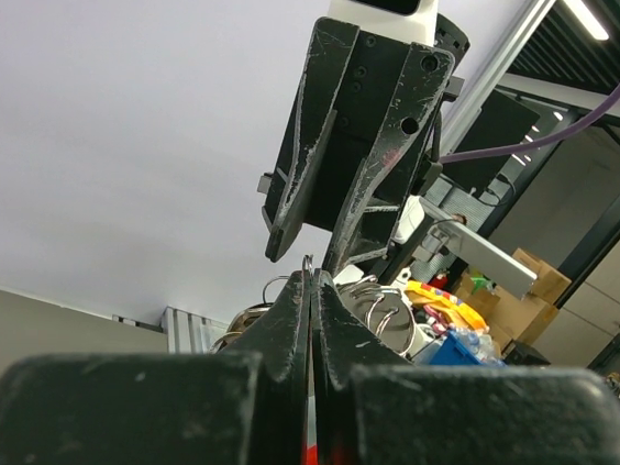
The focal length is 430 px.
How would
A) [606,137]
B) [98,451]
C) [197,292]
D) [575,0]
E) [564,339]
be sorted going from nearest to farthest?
1. [98,451]
2. [197,292]
3. [575,0]
4. [564,339]
5. [606,137]

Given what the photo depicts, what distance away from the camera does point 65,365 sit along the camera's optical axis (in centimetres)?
3.4

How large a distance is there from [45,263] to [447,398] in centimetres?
78.8

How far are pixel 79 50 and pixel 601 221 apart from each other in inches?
172.33

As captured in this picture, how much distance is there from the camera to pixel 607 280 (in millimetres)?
3746

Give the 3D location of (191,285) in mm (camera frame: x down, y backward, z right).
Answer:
(98, -796, -219)

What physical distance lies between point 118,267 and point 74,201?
0.444ft

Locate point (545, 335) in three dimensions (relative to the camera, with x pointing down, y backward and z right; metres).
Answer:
(0.955, -3.965, 2.178)

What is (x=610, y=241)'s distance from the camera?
3772 mm

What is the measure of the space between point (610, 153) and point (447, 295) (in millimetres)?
2443

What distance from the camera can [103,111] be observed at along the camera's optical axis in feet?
2.021

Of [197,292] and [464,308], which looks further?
[464,308]

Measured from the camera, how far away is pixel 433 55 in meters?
0.195

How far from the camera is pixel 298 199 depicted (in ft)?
0.567

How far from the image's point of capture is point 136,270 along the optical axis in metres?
0.746

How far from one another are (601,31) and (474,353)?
2.727 meters

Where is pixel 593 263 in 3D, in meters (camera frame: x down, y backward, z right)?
(0.275, -3.824, 2.532)

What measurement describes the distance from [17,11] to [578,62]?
4.617 m

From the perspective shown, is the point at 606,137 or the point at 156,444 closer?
the point at 156,444

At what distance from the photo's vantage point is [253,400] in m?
0.038

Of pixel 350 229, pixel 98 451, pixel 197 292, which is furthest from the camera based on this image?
pixel 197 292

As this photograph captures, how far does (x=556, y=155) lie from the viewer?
451.3cm

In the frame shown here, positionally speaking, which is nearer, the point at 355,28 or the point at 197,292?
the point at 355,28
